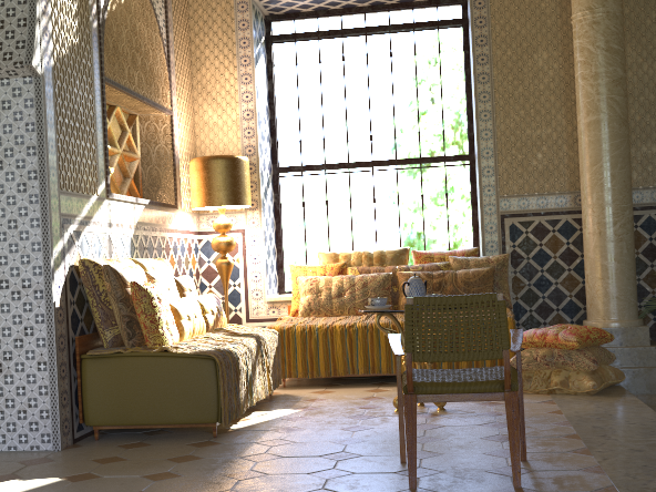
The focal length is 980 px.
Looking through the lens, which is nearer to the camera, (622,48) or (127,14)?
(127,14)

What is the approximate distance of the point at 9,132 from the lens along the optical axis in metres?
8.06

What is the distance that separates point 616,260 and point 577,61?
2.38 meters

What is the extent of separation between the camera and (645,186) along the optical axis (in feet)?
40.3

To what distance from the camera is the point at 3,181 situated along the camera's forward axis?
805cm

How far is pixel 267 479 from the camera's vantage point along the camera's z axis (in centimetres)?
661

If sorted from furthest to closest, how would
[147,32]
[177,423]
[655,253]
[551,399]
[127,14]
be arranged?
[655,253], [147,32], [127,14], [551,399], [177,423]

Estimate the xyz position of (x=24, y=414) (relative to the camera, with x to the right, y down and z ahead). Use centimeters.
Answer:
(-251, 140, 802)

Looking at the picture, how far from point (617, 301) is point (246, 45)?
569 centimetres

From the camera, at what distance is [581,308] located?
40.6 feet

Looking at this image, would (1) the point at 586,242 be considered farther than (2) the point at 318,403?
Yes

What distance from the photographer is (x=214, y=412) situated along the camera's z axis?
821cm

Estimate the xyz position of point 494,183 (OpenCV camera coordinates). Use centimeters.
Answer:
(210, -79, 1250)

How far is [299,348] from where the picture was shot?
37.5ft

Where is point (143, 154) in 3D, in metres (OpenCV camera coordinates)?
(-2.17, -1.07, 11.48)

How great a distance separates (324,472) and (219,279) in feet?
21.1

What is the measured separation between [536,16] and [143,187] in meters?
5.35

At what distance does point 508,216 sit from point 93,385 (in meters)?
6.16

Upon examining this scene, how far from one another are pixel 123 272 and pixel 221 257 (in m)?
3.52

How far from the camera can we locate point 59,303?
26.8ft

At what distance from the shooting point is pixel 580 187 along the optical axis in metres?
12.4

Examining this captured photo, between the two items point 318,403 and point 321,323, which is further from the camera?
point 321,323

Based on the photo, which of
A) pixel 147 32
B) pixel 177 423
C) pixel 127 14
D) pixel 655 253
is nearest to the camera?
pixel 177 423
